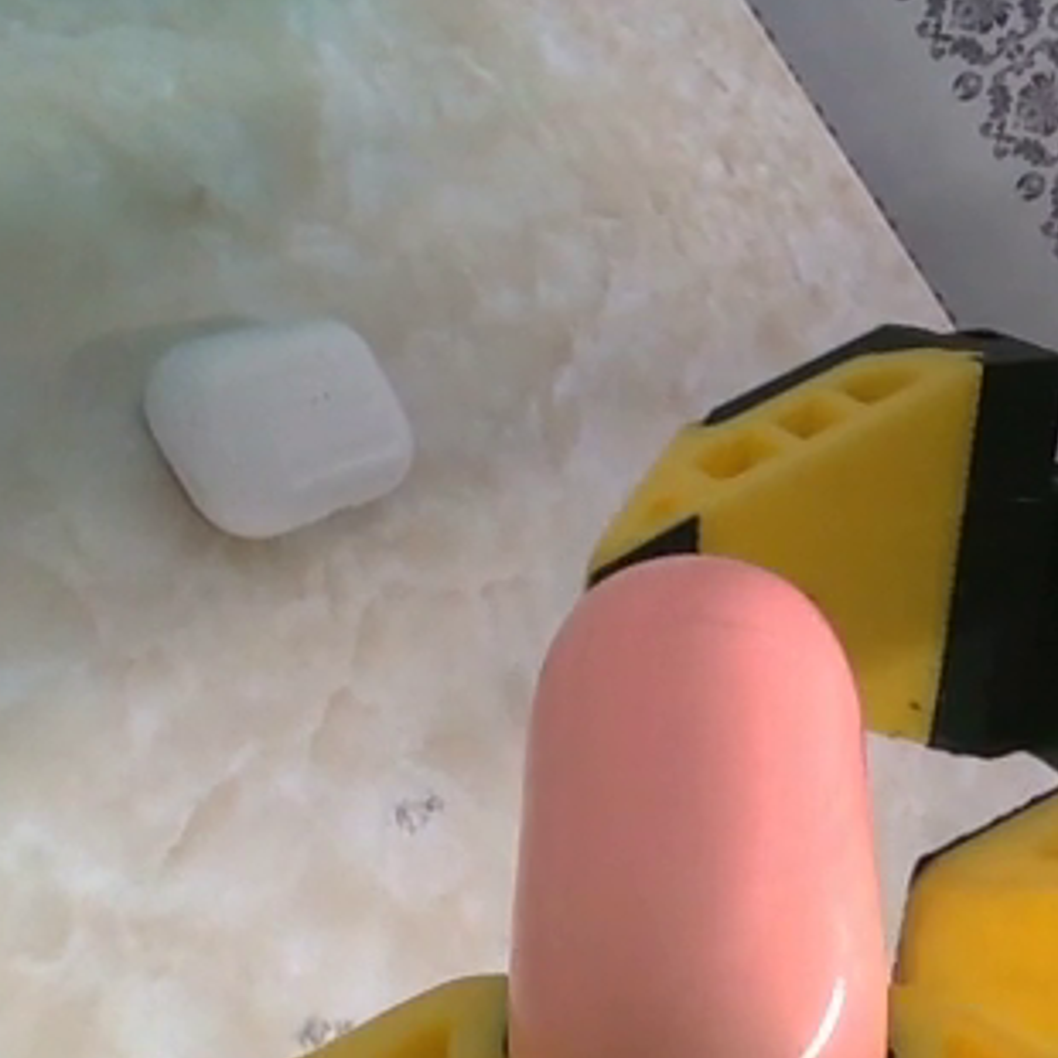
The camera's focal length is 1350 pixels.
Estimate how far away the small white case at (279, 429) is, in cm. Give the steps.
True size ≈ 4.3 cm
Opposite edges: (240, 328), (315, 519)
Size in the image = √((315 − 240)² + (519 − 328)²) = 205 px
Depth = focal length × true size ÷ size in the image = 1350 × 4.3 ÷ 205 = 28.3 cm
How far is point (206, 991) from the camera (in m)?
0.24
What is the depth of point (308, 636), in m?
0.29
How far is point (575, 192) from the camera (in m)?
0.45
